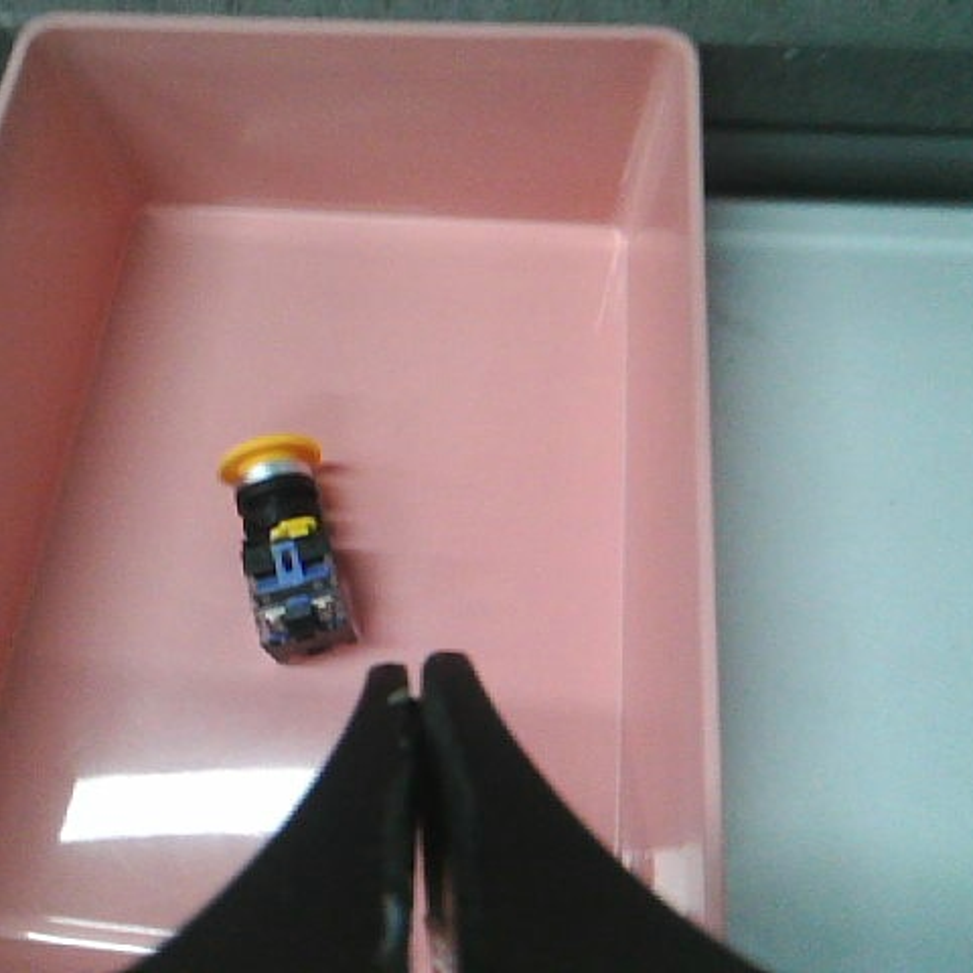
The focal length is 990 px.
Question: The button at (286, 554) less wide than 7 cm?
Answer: yes

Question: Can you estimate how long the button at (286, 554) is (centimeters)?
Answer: 7.9 cm

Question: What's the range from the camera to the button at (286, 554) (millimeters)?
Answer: 333 mm

